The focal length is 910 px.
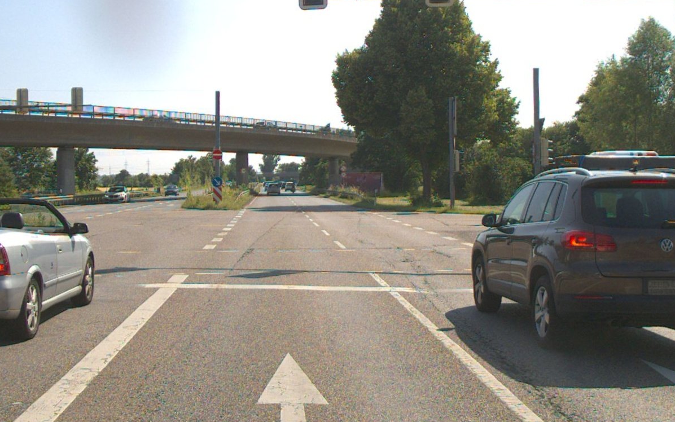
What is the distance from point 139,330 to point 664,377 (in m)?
4.98

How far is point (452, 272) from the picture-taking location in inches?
634

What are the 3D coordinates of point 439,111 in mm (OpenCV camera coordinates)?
(7047, -6530, 63242)

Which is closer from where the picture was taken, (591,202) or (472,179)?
(591,202)

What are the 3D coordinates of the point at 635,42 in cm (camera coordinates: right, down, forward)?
(1842, -997, 5714)

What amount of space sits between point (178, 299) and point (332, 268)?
5.19m

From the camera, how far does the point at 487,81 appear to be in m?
60.9

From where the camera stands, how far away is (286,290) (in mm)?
12890

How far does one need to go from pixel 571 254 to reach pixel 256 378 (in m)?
3.17

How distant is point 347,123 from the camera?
66.0 metres

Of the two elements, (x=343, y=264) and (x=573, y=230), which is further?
(x=343, y=264)

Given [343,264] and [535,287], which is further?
[343,264]

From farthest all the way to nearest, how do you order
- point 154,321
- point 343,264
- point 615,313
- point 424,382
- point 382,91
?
point 382,91
point 343,264
point 154,321
point 615,313
point 424,382

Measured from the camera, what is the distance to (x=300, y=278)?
573 inches

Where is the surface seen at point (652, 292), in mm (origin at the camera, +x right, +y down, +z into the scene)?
(2629, 651, 7786)

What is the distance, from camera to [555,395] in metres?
6.89

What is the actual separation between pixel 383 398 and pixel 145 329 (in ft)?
12.2

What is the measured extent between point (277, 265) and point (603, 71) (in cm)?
4648

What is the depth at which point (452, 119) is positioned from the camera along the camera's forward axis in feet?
174

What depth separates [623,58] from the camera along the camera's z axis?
5616cm

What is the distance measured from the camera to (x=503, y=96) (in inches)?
2448

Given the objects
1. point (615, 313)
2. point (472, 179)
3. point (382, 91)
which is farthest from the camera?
point (472, 179)

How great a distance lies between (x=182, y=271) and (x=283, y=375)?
838 centimetres
